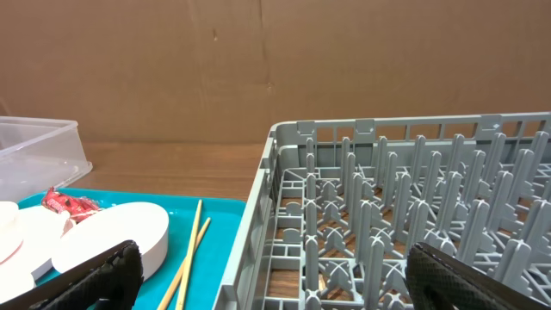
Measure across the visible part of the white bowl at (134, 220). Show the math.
Real span ≈ 12.0 cm
Opposite edges: (65, 234), (167, 242)
Apparent span = sqrt((167 - 65)^2 + (242 - 234)^2) = 102 px
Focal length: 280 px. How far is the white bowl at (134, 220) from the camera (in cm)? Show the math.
Depth = focal length * real span / apparent span = 280 * 12.0 / 102 = 32.9 cm
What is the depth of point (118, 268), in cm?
8.2
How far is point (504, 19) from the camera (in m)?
0.462
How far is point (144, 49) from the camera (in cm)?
61.2
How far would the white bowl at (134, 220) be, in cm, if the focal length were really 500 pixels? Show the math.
Depth = focal length * real span / apparent span = 500 * 12.0 / 102 = 58.8 cm
